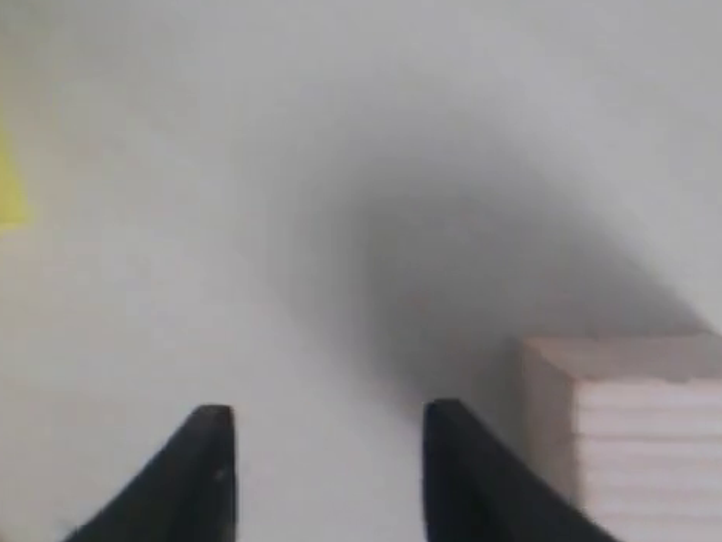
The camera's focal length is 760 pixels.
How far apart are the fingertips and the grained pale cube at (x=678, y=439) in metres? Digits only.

0.070

